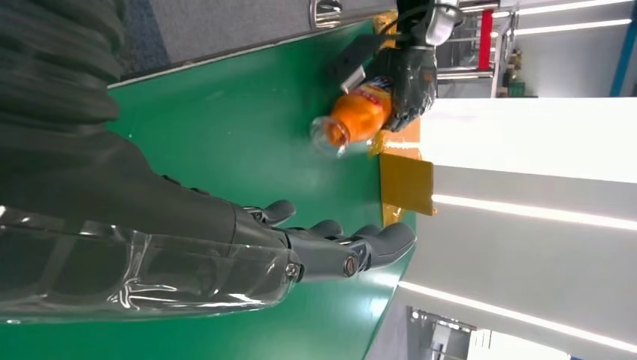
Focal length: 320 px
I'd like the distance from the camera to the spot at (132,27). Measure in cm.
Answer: 82.4 centimetres
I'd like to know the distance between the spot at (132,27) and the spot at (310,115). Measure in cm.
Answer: 71.2 centimetres
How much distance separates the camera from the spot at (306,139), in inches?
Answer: 15.4 inches
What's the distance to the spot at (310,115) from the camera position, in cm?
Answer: 39.3 centimetres
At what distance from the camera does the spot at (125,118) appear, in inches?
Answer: 8.4 inches
